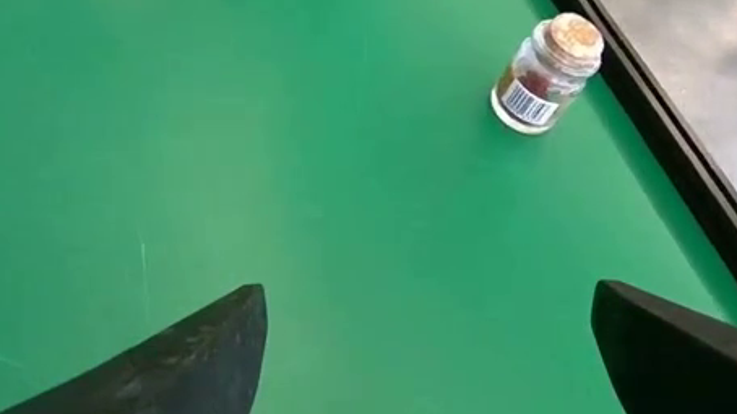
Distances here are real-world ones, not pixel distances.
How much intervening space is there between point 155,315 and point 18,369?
0.048 metres

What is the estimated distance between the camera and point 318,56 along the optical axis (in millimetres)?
298

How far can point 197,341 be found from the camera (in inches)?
3.10

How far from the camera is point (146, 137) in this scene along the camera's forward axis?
0.245 m

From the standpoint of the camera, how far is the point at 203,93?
0.872 feet

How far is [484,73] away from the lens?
325 millimetres

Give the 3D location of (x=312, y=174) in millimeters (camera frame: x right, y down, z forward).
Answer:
(-27, -16, 257)

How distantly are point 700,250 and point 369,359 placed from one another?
0.678 feet

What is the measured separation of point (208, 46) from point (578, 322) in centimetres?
23.5

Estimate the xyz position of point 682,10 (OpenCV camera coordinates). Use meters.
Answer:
(1.206, -0.753, 2.021)

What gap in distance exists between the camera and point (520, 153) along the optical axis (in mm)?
299

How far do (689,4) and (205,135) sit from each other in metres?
2.364

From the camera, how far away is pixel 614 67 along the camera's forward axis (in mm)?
344

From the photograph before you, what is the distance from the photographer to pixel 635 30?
73.57 inches

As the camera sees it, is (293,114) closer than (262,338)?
No

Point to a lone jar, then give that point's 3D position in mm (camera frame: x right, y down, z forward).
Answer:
[546,77], at (91, -67, 272)

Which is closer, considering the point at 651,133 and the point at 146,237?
the point at 146,237

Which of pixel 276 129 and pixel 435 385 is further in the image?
pixel 276 129
